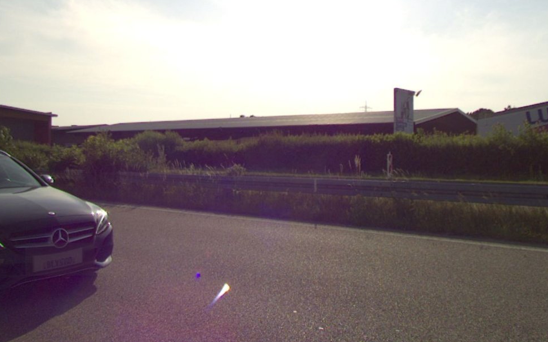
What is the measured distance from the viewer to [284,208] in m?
11.6

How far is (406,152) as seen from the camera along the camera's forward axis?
33776 millimetres

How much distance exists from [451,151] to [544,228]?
79.7 feet

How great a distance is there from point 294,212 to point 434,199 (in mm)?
2667

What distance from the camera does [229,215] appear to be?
1167 centimetres

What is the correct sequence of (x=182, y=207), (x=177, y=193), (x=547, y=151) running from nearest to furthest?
(x=182, y=207) < (x=177, y=193) < (x=547, y=151)

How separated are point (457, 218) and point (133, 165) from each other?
922cm

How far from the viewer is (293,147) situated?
38823 millimetres

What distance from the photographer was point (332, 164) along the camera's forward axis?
120ft

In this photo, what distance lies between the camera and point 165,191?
14.3 metres

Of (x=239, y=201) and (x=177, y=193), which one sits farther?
(x=177, y=193)

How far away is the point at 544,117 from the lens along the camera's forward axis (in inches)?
1910

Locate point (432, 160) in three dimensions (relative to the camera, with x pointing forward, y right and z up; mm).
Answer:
(32797, 8944, 627)

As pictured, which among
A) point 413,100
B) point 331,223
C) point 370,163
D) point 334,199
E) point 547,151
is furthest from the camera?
point 413,100

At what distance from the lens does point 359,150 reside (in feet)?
116

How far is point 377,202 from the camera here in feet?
35.2

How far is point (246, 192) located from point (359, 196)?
334cm

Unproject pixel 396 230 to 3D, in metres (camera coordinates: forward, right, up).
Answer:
(9.51, 1.99, -0.95)

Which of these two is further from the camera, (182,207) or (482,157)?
(482,157)

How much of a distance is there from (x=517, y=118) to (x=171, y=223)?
4551 cm

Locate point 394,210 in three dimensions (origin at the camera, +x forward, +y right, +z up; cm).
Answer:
(1056, 219, -69)

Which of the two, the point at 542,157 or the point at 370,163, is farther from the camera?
the point at 370,163

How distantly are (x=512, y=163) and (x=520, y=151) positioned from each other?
0.72 m
